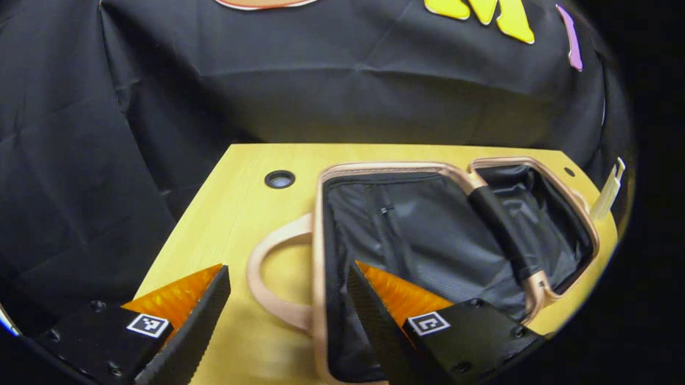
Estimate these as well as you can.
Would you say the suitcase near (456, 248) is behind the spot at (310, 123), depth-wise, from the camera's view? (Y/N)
N
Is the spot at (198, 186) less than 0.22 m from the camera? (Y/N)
N
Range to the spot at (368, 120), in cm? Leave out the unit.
44.9
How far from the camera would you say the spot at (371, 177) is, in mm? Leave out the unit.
307
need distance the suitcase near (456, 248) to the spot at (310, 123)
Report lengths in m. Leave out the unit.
0.364
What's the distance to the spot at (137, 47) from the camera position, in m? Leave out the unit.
0.238
